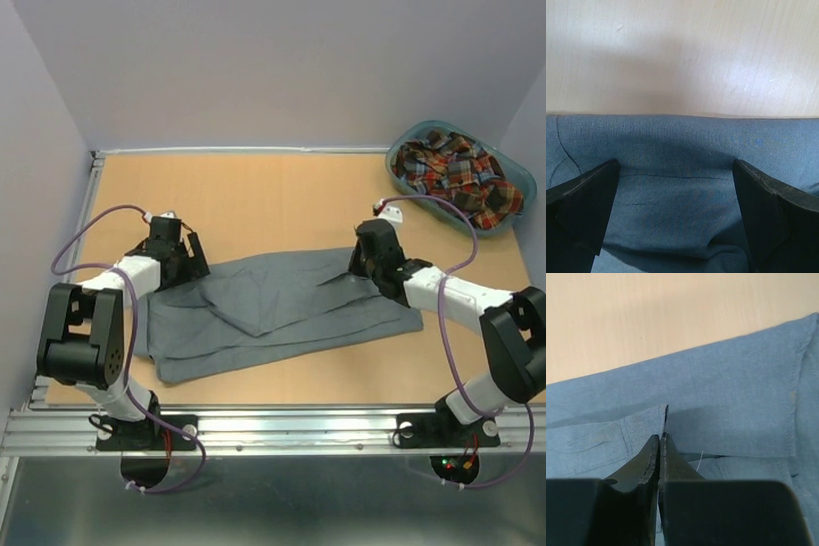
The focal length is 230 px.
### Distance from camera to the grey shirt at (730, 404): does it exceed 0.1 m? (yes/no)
Yes.

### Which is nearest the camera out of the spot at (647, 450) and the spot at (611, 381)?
spot at (647, 450)

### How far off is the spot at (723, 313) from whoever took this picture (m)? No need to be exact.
0.21

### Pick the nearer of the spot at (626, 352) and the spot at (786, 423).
spot at (786, 423)

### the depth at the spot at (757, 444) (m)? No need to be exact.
0.19

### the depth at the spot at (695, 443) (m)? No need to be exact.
0.20

